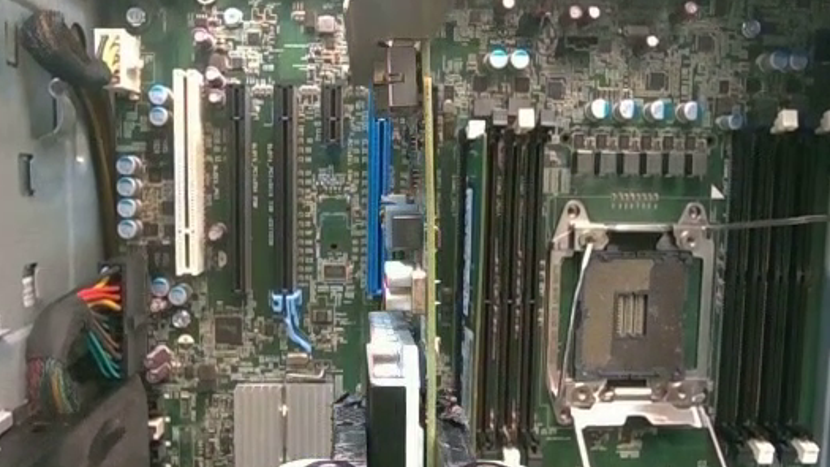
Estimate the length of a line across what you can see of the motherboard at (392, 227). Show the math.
Physical size ≈ 31.6 cm
Edge pixels: (121, 210), (820, 255)
Apparent size = √((820 - 121)² + (255 - 210)²) = 700 px
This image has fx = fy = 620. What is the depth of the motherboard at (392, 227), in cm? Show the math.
Distance from the camera = focal length × physical size / apparent size = 620 × 31.6 / 700 = 28.0 cm
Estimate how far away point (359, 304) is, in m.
0.281
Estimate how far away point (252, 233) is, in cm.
27.6
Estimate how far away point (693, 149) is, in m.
0.278
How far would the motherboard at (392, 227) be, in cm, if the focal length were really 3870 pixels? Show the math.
Distance from the camera = focal length × physical size / apparent size = 3870 × 31.6 / 700 = 174.7 cm
